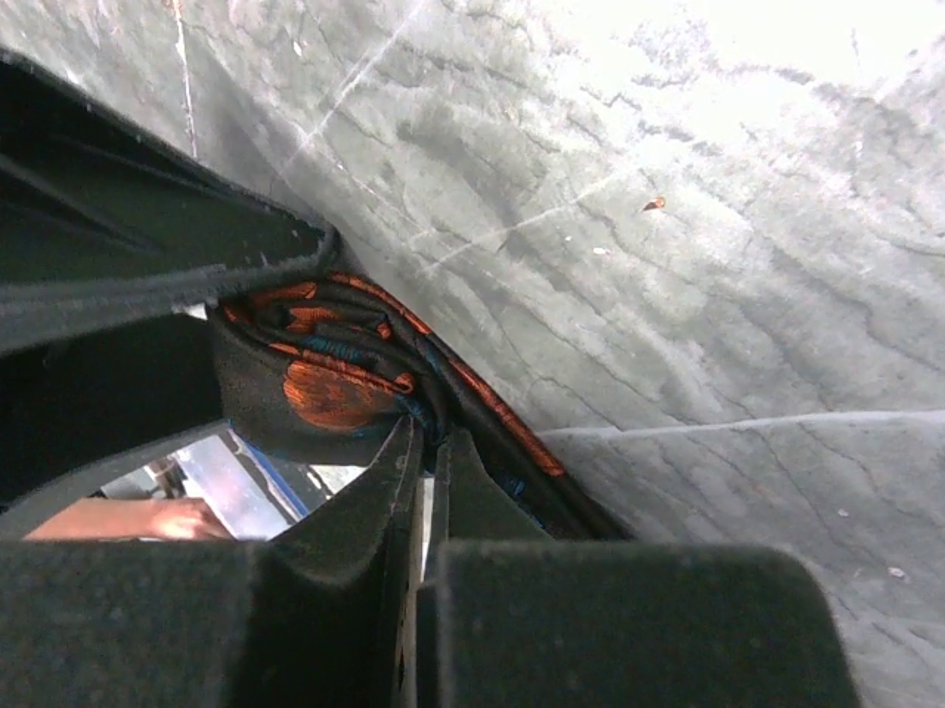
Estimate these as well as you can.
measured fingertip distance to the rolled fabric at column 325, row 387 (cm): 3
